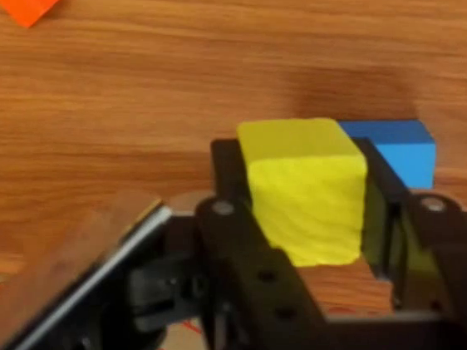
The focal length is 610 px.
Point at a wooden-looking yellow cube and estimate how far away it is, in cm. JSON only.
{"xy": [303, 167], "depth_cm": 14.9}
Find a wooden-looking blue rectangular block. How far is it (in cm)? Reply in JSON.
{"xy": [406, 148], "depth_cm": 28.8}
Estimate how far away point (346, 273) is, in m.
0.36
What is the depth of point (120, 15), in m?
0.30
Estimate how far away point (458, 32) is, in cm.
29.0
